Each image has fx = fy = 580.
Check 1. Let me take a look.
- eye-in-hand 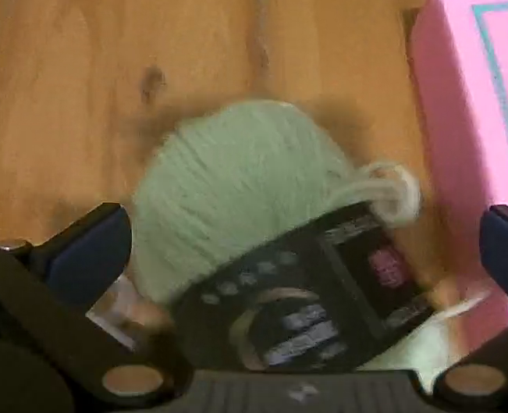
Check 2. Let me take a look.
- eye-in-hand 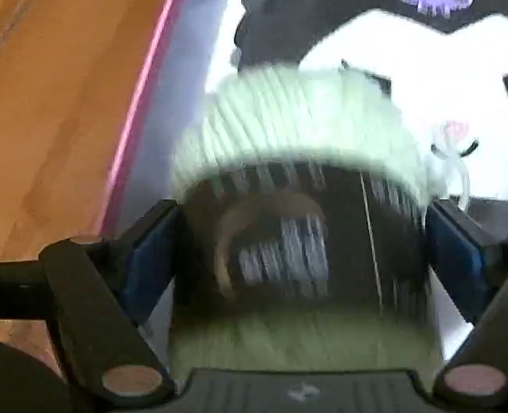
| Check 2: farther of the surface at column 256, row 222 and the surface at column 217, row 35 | The surface at column 217, row 35 |
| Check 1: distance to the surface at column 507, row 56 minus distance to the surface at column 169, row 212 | 0.027 metres |
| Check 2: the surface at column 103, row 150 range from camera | 0.306 metres |
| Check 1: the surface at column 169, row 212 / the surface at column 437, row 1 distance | 0.127 metres |
